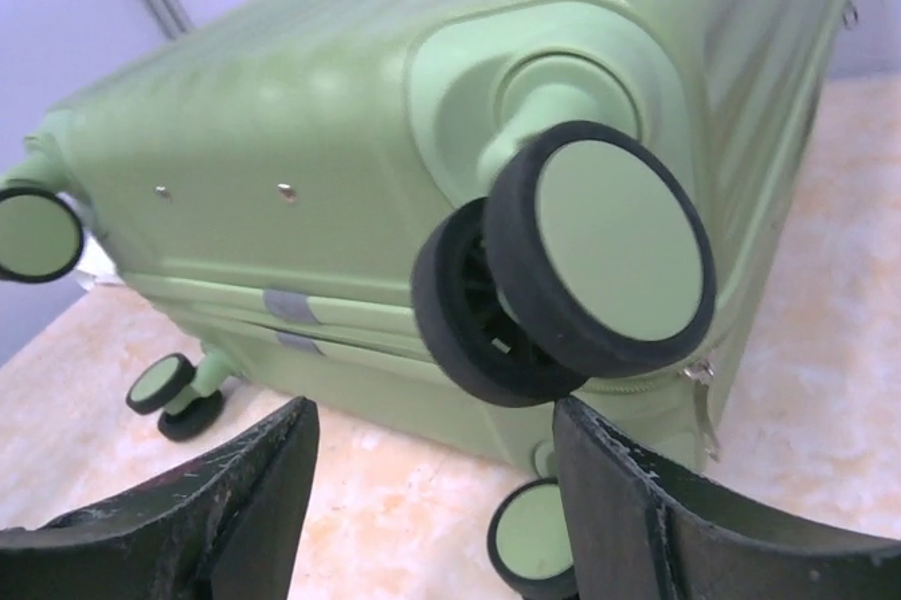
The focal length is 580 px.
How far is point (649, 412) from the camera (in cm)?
21.9
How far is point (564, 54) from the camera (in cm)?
14.7
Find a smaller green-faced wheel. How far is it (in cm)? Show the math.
Position in the image: (163, 381)
Edges: (134, 410), (186, 357)
Apparent size = √((186 - 134)² + (410 - 357)²) = 74 px
Real size ≈ 5.3 cm
Depth = focal length × real size / apparent size = 580 × 5.3 / 74 = 41.5 cm
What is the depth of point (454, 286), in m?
0.133
